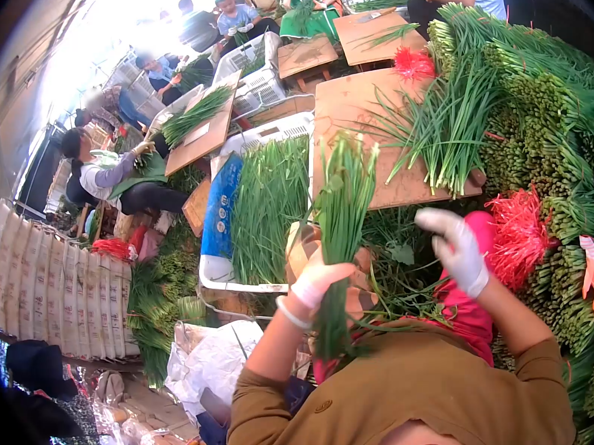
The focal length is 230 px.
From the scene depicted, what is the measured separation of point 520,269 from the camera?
11.30 inches

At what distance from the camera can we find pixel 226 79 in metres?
1.167

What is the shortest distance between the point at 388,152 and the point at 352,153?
31.1cm

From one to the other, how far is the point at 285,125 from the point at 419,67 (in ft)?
1.952

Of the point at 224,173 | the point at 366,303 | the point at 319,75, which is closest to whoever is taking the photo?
the point at 366,303

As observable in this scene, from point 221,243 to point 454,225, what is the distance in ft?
2.738

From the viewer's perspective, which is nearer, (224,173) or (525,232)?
(525,232)

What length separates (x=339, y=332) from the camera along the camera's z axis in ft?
1.279

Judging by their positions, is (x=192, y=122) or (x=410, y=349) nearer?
(x=410, y=349)

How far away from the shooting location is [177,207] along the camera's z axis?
1248mm

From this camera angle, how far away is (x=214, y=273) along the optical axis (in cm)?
83.1

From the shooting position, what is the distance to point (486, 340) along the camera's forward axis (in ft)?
1.050

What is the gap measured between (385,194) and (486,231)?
0.888ft

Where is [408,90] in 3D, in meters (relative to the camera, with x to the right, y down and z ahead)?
(0.372, -0.460, 0.630)

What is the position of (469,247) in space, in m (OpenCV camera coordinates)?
(0.253, 0.038, 0.270)

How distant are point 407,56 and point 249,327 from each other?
3.595 feet

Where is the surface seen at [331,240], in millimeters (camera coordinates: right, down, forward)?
(55, 28, 361)

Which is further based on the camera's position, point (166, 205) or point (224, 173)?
point (166, 205)

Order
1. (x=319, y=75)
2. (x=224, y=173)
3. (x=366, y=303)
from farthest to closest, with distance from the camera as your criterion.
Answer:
1. (x=319, y=75)
2. (x=224, y=173)
3. (x=366, y=303)

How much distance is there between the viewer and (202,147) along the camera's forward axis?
959 mm

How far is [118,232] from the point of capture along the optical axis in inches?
56.21

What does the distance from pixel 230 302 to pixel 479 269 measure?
1.064 m

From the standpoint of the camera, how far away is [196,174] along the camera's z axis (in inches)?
51.27
